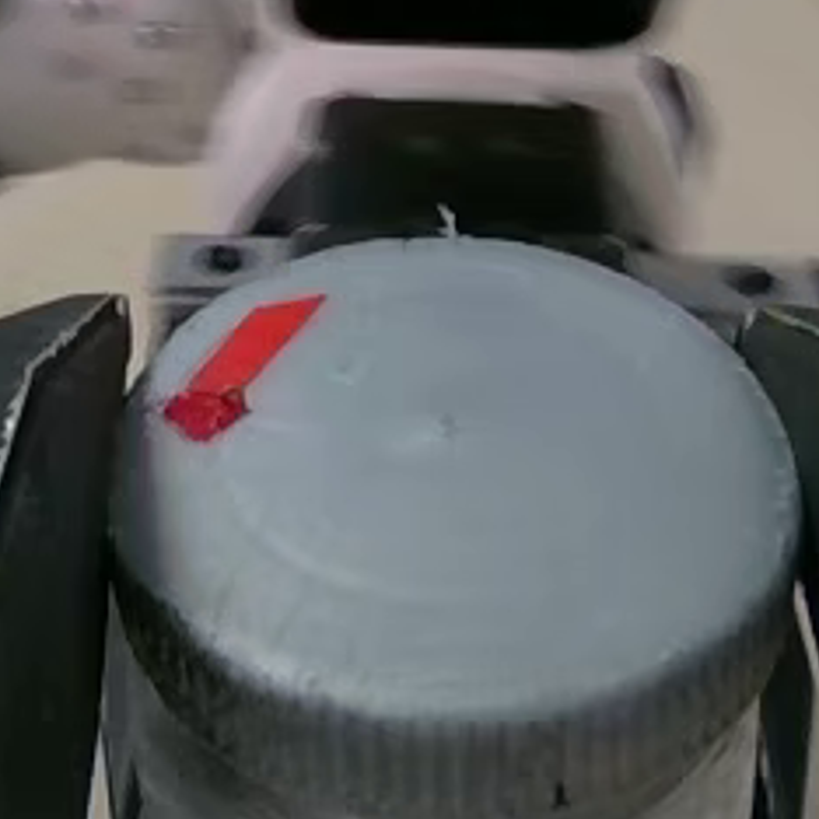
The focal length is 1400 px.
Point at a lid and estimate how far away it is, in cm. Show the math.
Location: (449, 512)
Opposite edges: (117, 532), (796, 532)
Size in the image = 796 − 117 = 679 px
Real size ≈ 4.2 cm
Distance from the camera = focal length × real size ÷ size in the image = 1400 × 4.2 ÷ 679 = 8.7 cm
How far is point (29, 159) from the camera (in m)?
0.28
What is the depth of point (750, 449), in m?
0.09
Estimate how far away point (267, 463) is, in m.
0.09
